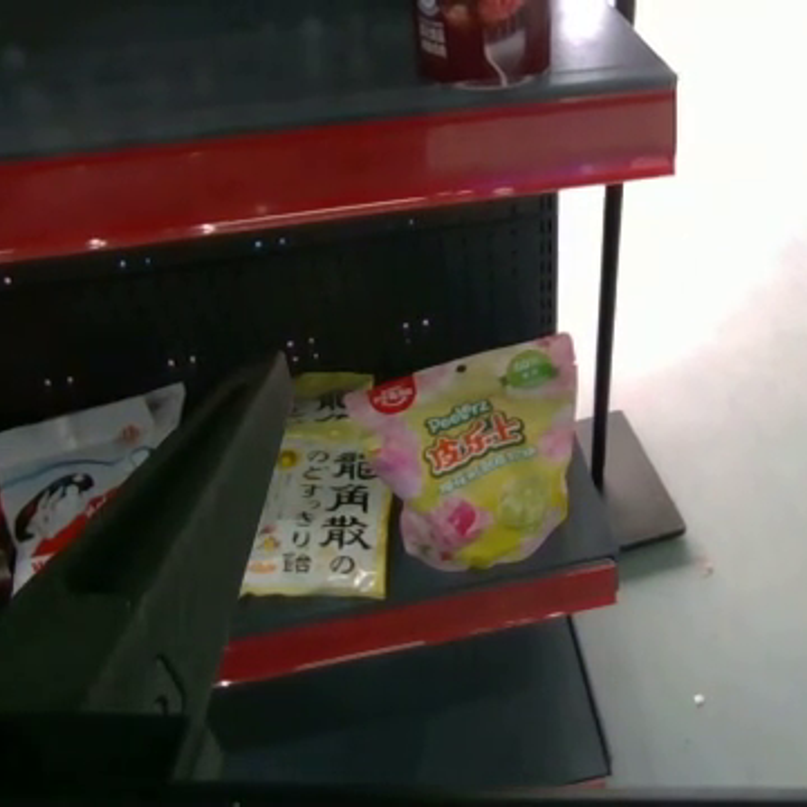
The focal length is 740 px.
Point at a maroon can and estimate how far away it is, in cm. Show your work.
Position in the image: (483, 36)
Opposite edges: (418, 43), (550, 43)
Apparent span = 550 − 418 = 132 px
True span ≈ 6.1 cm
Distance = focal length × true span ÷ apparent span = 740 × 6.1 ÷ 132 = 34.2 cm
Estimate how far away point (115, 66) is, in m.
0.383
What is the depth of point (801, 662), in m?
1.221
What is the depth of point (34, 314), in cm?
72.3
